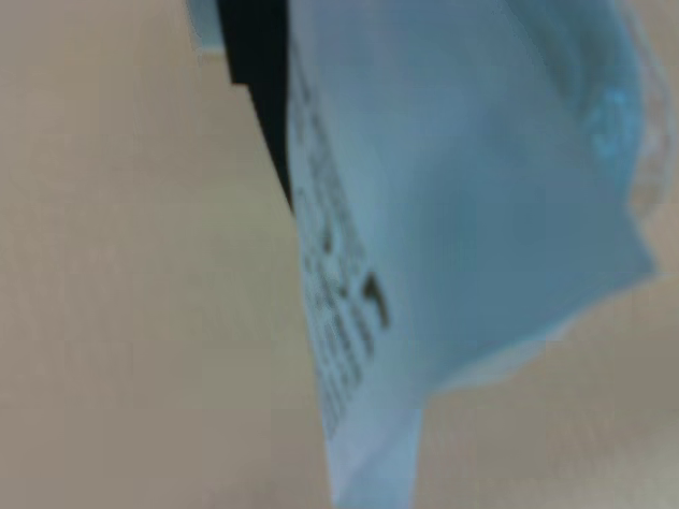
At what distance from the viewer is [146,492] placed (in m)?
0.214

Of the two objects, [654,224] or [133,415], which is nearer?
[133,415]

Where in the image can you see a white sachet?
[447,222]

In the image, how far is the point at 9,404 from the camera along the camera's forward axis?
0.721ft

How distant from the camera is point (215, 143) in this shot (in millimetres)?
258

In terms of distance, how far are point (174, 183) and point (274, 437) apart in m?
0.101

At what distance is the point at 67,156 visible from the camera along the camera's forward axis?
251 millimetres

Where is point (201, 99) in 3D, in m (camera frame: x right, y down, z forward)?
(-0.054, -0.061, 0.263)

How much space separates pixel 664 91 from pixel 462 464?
17.7cm

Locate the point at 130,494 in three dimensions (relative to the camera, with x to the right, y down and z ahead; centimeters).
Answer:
(-6.6, 7.6, 21.3)

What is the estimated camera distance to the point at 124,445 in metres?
0.218

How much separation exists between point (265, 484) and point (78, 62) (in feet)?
0.580

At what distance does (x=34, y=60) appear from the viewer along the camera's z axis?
0.263m

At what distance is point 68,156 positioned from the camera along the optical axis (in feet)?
0.824

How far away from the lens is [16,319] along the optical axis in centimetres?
23.0

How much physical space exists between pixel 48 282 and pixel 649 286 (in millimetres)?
219
